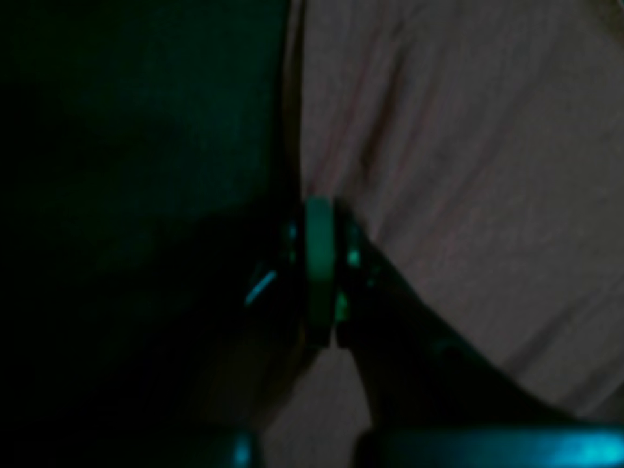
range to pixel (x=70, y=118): 3.5 inches
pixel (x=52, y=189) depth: 3.5 inches
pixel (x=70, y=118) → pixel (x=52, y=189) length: 0.7 inches
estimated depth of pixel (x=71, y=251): 3.7 inches
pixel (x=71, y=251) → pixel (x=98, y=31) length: 2.2 inches
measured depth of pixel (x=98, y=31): 3.4 inches
